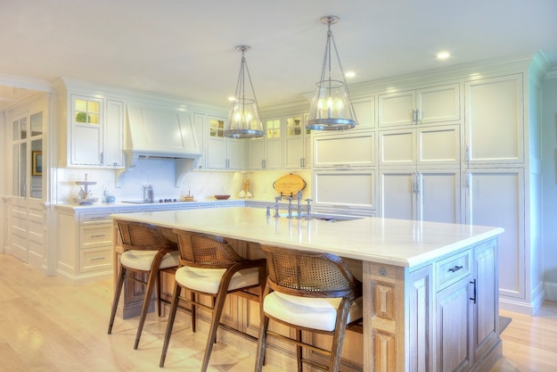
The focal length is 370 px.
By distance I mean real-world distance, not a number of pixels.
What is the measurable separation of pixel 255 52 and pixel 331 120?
1.34m

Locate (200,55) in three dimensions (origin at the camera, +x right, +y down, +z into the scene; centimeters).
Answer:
(-74, -124, 350)

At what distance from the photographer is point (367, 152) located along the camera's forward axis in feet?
14.7

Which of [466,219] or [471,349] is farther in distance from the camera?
[466,219]

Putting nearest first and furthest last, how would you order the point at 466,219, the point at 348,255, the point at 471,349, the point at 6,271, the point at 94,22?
the point at 348,255 → the point at 471,349 → the point at 94,22 → the point at 466,219 → the point at 6,271

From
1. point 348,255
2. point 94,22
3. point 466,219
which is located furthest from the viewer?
point 466,219

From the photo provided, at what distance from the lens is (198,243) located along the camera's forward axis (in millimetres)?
2256

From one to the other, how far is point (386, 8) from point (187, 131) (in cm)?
375

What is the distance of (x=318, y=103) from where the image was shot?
8.43 feet

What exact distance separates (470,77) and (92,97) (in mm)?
4393

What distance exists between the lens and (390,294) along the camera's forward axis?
5.32 ft

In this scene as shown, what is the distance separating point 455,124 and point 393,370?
297 centimetres

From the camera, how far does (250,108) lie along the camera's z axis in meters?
3.18

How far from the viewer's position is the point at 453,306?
194 centimetres

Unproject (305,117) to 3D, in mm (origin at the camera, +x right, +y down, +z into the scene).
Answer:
(413, -1062, 5684)

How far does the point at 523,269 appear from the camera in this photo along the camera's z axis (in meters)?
3.50

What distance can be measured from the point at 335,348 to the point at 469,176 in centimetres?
283

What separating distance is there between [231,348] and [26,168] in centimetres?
452

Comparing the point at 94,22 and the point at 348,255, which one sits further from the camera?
the point at 94,22

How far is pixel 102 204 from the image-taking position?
4653 mm

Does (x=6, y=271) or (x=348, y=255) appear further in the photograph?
(x=6, y=271)

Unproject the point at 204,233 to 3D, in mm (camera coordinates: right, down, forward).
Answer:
(-454, 290, 2258)

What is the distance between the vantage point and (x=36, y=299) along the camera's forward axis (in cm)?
374
